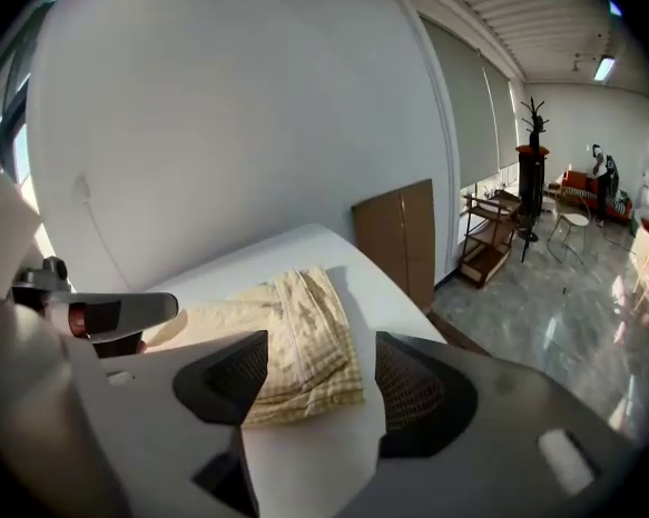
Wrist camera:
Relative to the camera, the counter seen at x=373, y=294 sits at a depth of 20.2 centimetres.
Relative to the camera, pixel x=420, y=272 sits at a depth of 104.3 centimetres.
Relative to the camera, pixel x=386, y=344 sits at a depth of 7.8 centimetres.
